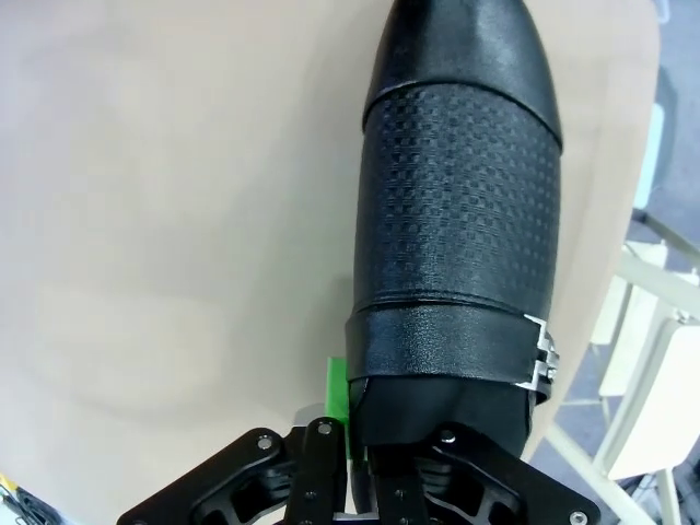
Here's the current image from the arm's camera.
the spot at (362,430) range from camera - 113 millimeters
d(the spot at (283,19), the spot at (474,369)) - 164 millimeters
nearer to lens (the spot at (596,316) / the spot at (283,19)) - the spot at (283,19)
the spot at (108,37) depth estimate - 159 millimeters
less depth (the spot at (566,102) vs the spot at (162,382)) - the spot at (566,102)
estimated depth of the spot at (474,369) - 107 millimeters
